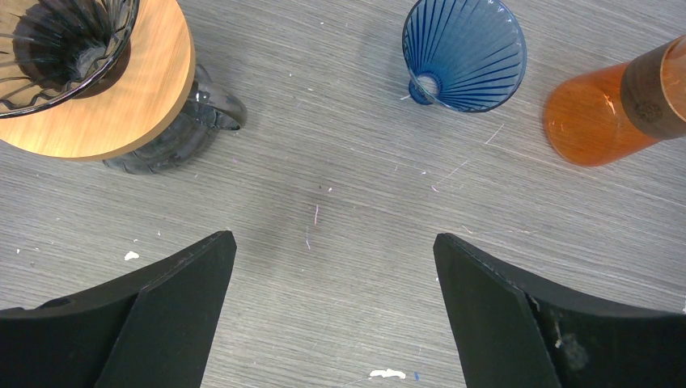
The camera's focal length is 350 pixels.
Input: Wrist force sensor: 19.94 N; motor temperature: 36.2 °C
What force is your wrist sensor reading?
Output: The wrist force sensor reads 19.94 N.
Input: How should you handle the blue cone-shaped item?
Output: Grip it gently and avoid squeezing hard, since it looks like it could be fragile.
Input: The orange carafe at (615, 105) on the left side of the tool?
Output: No.
Input: whats the distance to the blue dripper at (463, 52) from the gripper fingers
(in cm)
Output: 21.3 cm.
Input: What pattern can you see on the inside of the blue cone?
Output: It has straight ridges running from its rim toward its narrow end.
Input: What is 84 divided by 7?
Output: 84 divided by 7 is 12.
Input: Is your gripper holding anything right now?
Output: No, the gripper's fingers are open with nothing between them.
